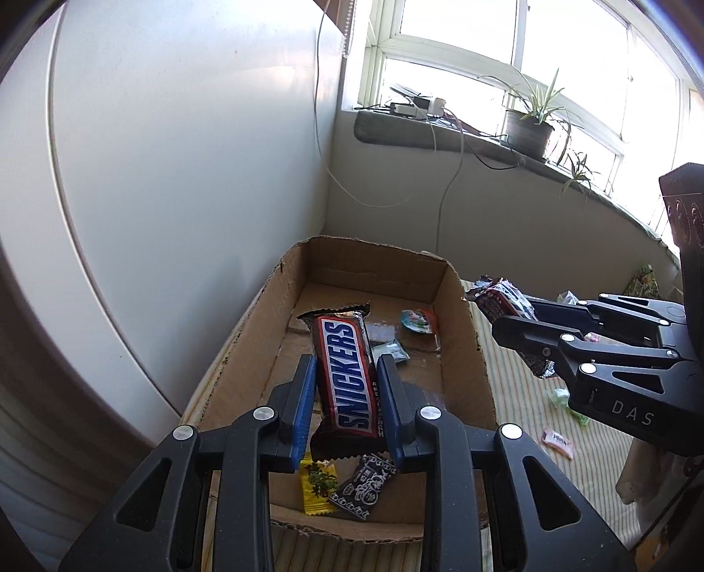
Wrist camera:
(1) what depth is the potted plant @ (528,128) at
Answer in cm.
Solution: Roughly 48.5 cm from the viewpoint.
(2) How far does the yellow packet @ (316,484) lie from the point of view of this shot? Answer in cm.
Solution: The camera is 14.2 cm from the yellow packet @ (316,484).
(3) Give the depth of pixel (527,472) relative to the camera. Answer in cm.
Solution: That's 5.1 cm.
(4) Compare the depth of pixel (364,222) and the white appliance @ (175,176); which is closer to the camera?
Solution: The white appliance @ (175,176) sits closer.
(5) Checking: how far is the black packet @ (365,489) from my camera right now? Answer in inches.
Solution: The depth is 5.6 in.
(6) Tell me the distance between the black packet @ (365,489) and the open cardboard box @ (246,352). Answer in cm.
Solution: 12.4 cm or so.
